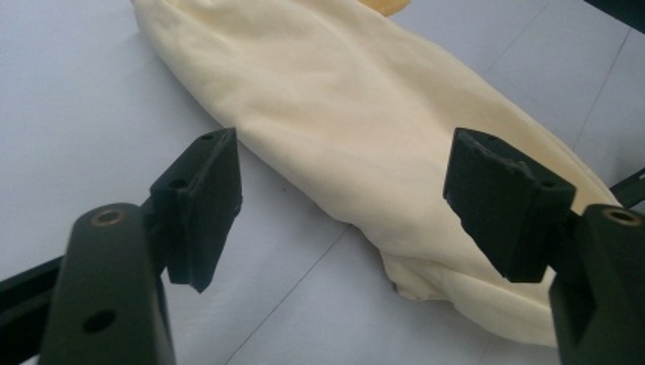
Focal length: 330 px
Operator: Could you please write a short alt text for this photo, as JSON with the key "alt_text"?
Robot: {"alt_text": "A long piece of fabric lying on a flat surface, seen between two gripper fingers"}
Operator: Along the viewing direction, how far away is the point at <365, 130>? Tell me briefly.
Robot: It's roughly 0.183m from the lens.
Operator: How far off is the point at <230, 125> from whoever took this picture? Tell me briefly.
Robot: 0.166m.
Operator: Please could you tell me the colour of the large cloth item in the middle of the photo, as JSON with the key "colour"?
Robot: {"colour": "cream"}
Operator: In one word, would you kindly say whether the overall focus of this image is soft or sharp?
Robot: Soft
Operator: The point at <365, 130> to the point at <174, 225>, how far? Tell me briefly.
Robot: They're about 0.129m apart.
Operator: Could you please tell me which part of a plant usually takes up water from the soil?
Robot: The roots
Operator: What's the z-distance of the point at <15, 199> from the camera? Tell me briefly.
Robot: Estimated at 0.151m.
